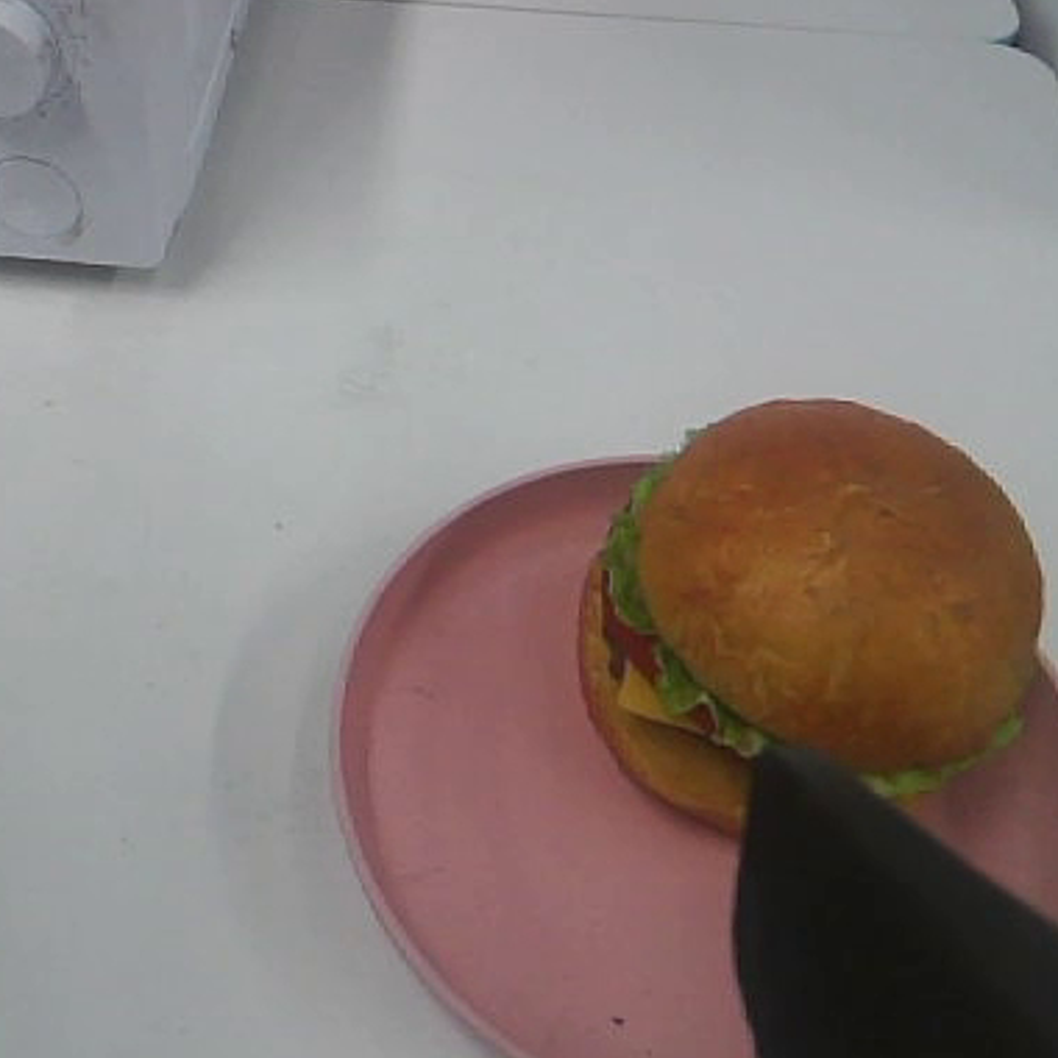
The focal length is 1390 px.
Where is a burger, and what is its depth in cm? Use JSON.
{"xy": [817, 580], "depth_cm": 33.1}
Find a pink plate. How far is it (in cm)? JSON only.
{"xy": [549, 900], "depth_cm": 36.9}
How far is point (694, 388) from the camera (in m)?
0.51
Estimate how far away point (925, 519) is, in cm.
33.2
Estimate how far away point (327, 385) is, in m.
0.51
